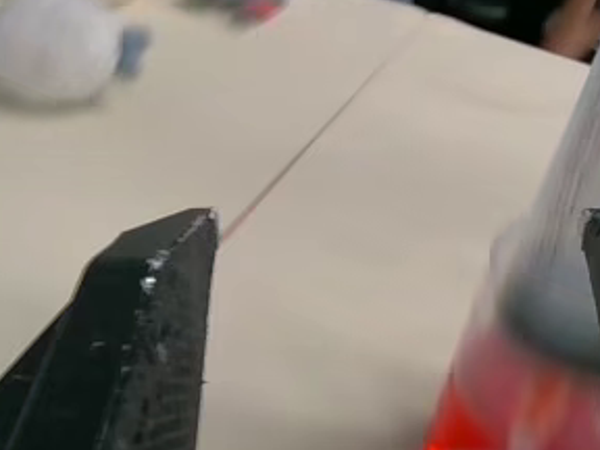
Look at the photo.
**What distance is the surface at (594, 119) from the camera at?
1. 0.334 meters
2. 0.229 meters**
2

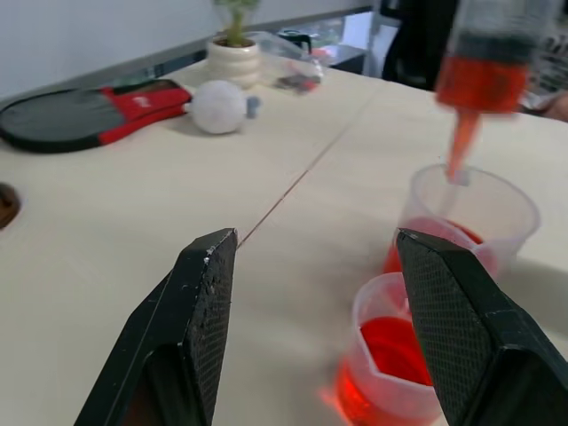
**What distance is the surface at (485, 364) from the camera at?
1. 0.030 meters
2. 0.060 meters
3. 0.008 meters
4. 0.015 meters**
2

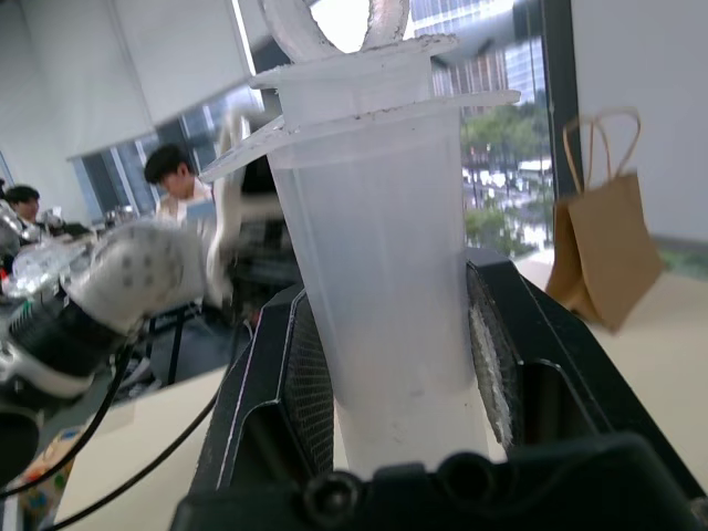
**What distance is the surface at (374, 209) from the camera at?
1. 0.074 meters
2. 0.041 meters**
1

